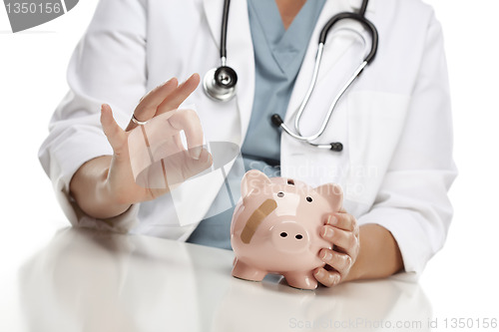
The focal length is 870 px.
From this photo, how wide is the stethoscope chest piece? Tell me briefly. About 4.6 cm across.
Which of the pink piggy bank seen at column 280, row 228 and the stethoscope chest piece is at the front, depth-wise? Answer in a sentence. Pretty sure it's the pink piggy bank.
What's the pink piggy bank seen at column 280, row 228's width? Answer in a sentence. My estimate is 12.1 cm.
